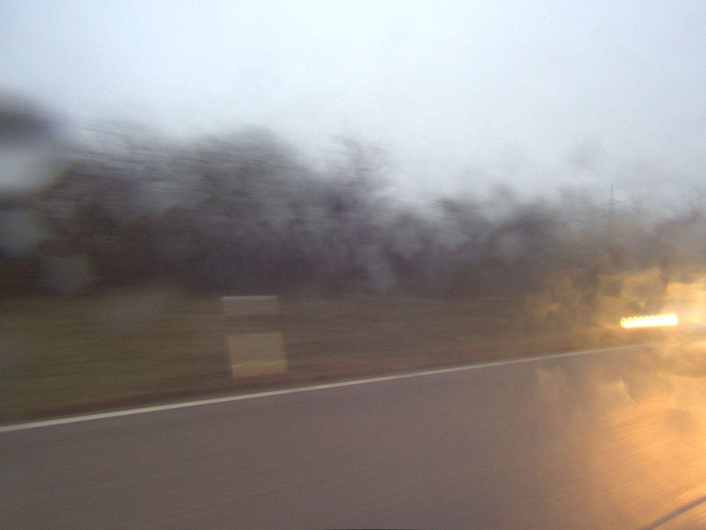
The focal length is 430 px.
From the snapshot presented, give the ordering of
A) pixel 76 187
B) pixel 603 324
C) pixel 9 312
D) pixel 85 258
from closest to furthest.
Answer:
1. pixel 9 312
2. pixel 85 258
3. pixel 76 187
4. pixel 603 324

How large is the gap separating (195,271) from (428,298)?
566cm

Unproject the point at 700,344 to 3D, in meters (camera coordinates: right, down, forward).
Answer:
(5.52, 1.21, 6.61)

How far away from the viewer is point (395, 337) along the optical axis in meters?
9.22

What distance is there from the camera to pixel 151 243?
29.8 ft

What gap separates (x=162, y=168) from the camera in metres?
9.65

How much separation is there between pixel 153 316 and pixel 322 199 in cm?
498

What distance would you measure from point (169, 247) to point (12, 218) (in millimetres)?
2656

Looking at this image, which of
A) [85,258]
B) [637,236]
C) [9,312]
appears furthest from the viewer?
[637,236]

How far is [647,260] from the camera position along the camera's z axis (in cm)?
1706

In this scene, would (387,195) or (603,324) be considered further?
(387,195)

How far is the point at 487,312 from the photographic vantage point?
1139 centimetres

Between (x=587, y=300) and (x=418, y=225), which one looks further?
(x=587, y=300)

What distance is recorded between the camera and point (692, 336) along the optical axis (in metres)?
7.21

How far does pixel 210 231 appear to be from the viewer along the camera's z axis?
9746 millimetres

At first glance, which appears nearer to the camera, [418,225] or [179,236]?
[179,236]

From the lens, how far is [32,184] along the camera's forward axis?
863 centimetres

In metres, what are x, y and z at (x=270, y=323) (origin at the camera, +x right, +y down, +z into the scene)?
(-1.61, 1.10, 8.67)

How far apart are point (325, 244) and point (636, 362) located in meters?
7.38

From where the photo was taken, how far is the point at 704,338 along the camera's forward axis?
7098 mm

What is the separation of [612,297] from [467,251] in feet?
19.4

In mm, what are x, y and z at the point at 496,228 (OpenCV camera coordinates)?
(5055, -1232, 15016)

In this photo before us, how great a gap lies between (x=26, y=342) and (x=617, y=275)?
17.7 m
